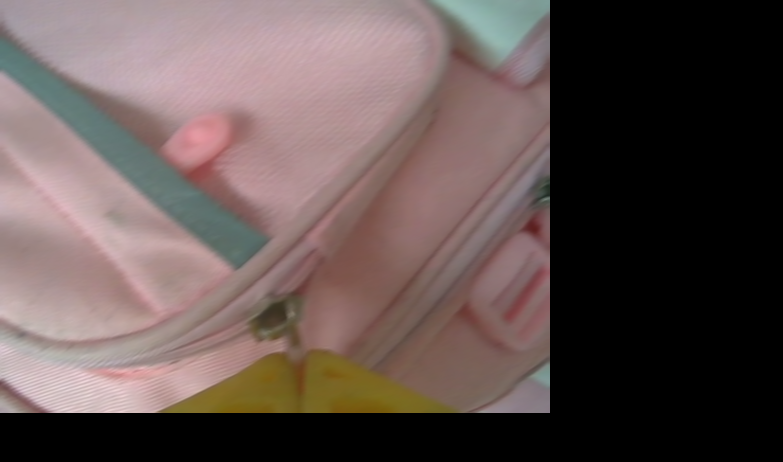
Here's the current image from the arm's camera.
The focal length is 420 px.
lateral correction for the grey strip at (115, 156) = Left by 0.06 meters
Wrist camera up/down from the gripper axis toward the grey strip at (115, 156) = Up
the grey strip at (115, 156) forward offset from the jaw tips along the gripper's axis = 0.06 meters
